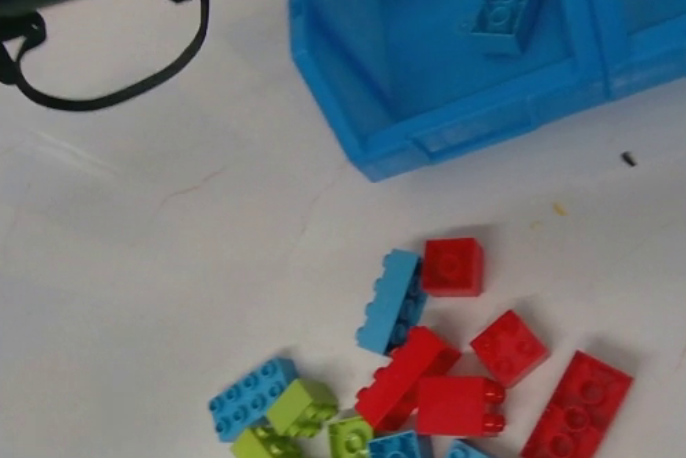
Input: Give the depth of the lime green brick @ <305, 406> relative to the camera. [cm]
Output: 32.7
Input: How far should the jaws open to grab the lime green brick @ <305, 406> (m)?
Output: 0.041
